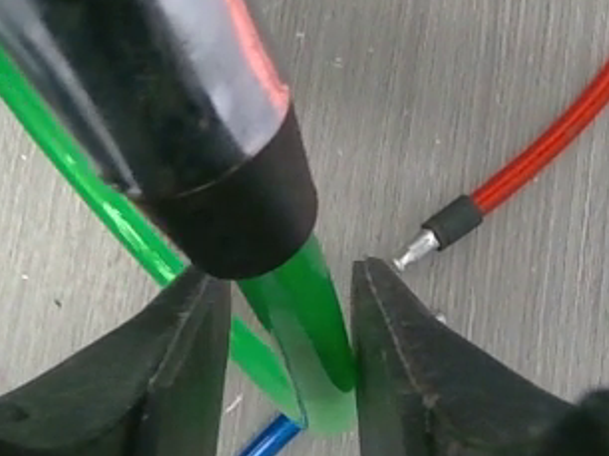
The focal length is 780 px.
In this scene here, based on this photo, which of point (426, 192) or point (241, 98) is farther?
point (426, 192)

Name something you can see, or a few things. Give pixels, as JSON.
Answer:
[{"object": "green cable", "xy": [315, 313]}]

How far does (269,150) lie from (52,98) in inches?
0.88

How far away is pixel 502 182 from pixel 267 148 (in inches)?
12.42

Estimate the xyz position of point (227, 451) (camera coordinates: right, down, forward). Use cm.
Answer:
(-3.6, 10.3, 36.9)

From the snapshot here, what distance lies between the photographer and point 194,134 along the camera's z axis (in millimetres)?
75

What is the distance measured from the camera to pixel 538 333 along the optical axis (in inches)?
15.26

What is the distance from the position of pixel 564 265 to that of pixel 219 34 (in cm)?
34.9

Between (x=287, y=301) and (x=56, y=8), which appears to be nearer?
(x=56, y=8)

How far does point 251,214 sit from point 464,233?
0.300 metres

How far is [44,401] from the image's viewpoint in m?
0.082

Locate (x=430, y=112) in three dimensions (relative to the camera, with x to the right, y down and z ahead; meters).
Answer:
(0.063, -0.058, 0.386)

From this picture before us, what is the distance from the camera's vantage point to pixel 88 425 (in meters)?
0.072

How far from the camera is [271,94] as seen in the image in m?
0.080

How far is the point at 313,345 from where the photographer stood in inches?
4.98

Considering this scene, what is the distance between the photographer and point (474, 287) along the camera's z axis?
38.5 centimetres

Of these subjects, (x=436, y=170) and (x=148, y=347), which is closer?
(x=148, y=347)

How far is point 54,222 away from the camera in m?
0.364
